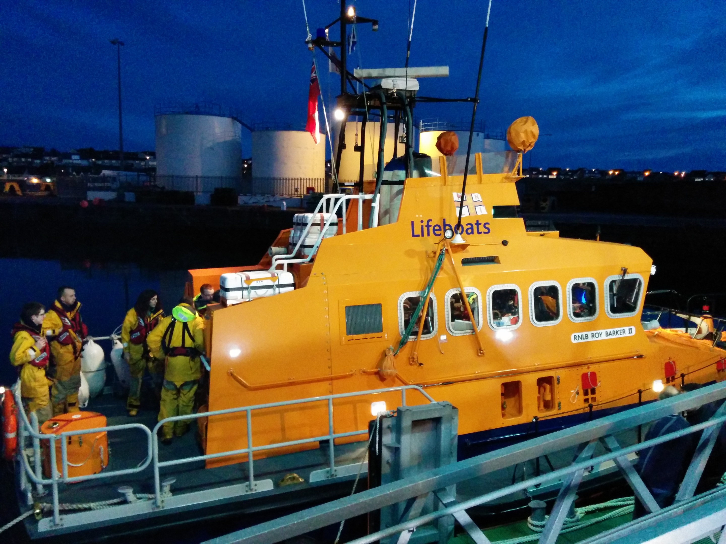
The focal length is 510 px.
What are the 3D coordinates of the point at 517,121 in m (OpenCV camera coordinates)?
(1.64, -1.60, 5.36)

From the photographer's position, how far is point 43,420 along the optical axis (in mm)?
4855

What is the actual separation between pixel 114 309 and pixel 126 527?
1790cm

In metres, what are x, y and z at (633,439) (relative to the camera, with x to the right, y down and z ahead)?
(2.82, 1.75, 5.29)

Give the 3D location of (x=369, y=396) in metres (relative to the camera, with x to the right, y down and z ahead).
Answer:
(0.06, 1.20, 4.88)

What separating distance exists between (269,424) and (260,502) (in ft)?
2.37

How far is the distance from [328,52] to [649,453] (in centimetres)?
548

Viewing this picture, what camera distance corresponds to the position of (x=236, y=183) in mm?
38750

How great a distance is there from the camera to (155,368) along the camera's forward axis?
5512 millimetres

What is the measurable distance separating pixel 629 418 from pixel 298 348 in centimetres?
314

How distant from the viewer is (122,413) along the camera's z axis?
5723mm

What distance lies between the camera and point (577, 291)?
5.99 meters

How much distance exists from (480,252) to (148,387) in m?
4.29

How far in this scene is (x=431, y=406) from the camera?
2650mm

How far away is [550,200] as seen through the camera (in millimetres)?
37688

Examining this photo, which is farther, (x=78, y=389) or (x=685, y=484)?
(x=78, y=389)

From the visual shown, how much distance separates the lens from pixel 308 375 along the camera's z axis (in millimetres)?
4746

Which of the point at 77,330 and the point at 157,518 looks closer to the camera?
the point at 157,518

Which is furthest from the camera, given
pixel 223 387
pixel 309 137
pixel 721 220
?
pixel 309 137

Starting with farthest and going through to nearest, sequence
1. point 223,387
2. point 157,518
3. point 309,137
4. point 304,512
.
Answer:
point 309,137, point 223,387, point 157,518, point 304,512

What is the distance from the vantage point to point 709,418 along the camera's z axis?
2.53m

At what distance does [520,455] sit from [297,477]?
279 centimetres

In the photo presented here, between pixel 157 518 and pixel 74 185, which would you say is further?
pixel 74 185
